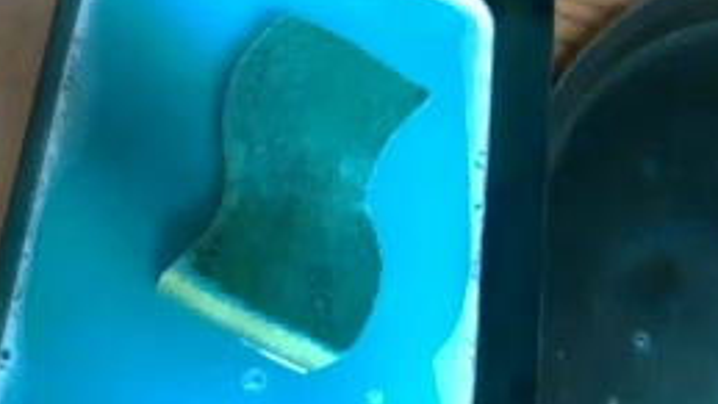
The depth of the point at (225,159) is 327 mm.
The point at (137,195) is at a depth of 323 mm.
The point at (137,195) and the point at (225,159) sit about 35 mm from each other.
Taking depth into account, the point at (81,355) and the point at (178,67) are 119 mm apart.
